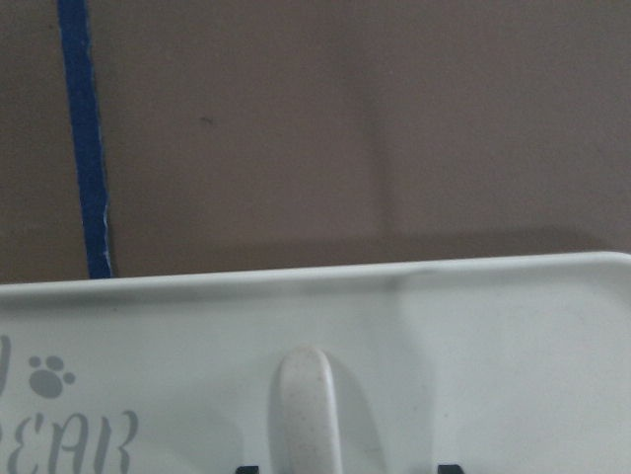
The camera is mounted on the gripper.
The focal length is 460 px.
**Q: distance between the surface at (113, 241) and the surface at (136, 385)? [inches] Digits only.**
2

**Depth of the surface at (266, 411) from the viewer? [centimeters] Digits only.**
16

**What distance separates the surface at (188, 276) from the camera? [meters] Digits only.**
0.16

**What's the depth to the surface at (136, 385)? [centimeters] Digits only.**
16

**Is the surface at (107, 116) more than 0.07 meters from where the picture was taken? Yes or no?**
yes

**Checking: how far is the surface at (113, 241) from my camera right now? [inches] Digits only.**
6

